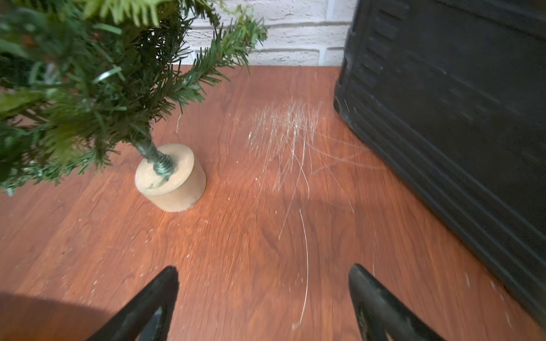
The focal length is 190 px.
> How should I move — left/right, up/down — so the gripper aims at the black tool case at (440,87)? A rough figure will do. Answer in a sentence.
Pointing the fingers straight at the black tool case calls for a shift of 0.15 meters to the right and 0.07 meters up.
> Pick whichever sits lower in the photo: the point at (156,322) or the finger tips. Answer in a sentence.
The point at (156,322) is lower in the photo.
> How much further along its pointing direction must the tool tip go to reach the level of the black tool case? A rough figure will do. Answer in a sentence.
Along the gripper's pointing direction, the black tool case lies ahead of the fingertips by 0.11 meters.
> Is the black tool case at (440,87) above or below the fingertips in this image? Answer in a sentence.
In the image, the black tool case at (440,87) is above the fingertips.
